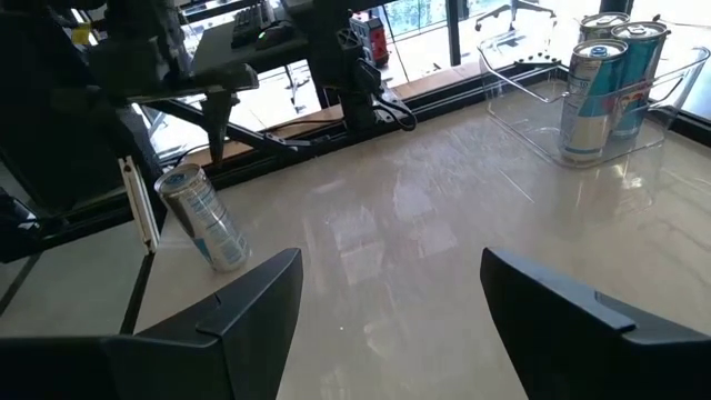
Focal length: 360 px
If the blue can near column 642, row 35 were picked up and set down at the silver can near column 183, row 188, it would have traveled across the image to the left.
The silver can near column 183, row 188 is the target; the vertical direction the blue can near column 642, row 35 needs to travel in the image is down.
